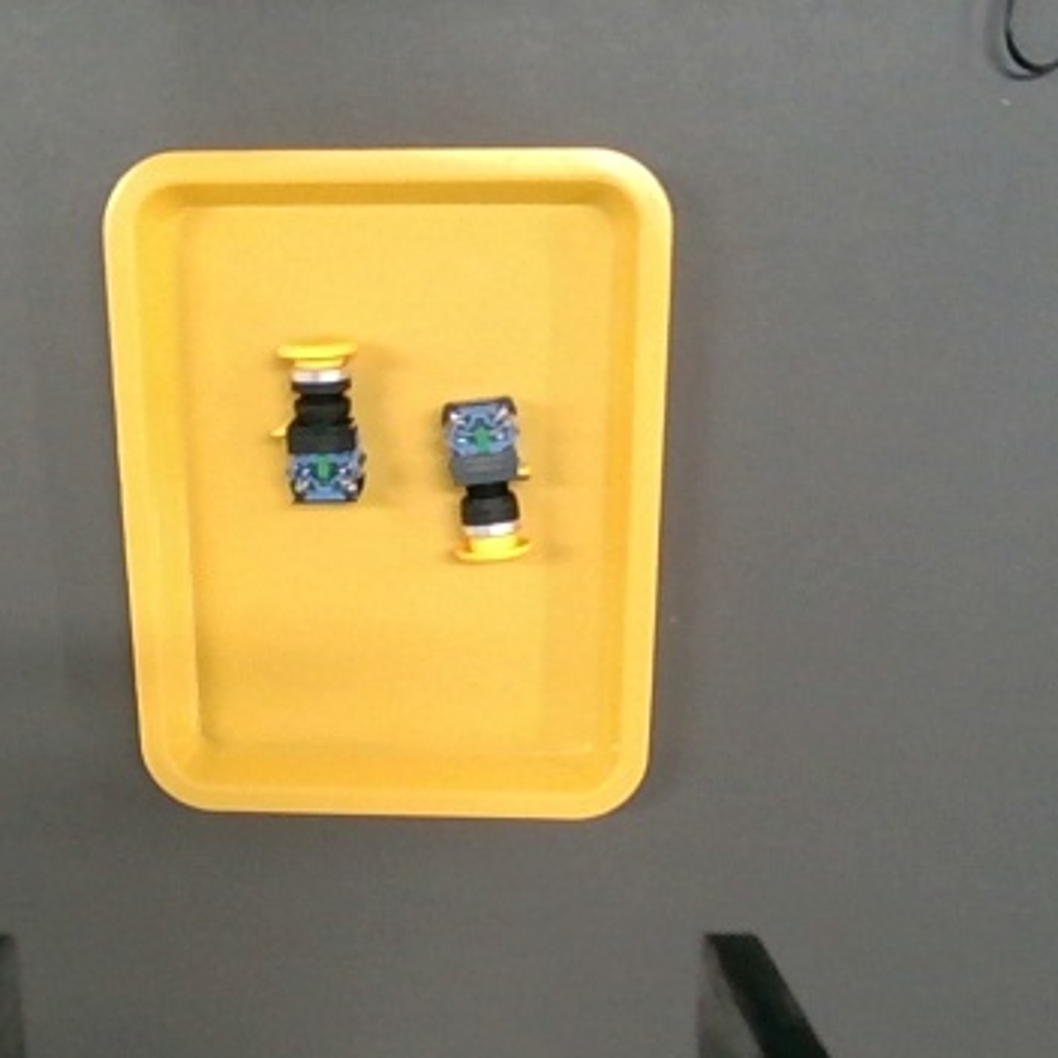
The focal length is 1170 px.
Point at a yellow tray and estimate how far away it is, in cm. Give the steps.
Pixel: (329, 665)
Opposite edges: (387, 151), (387, 813)
Span in the image = 813 − 151 = 662 px
Real span ≈ 33.4 cm
Distance = focal length × real span ÷ span in the image = 1170 × 33.4 ÷ 662 = 59.0 cm
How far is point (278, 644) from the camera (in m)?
0.627
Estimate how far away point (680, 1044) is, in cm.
67.4
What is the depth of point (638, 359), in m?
0.551
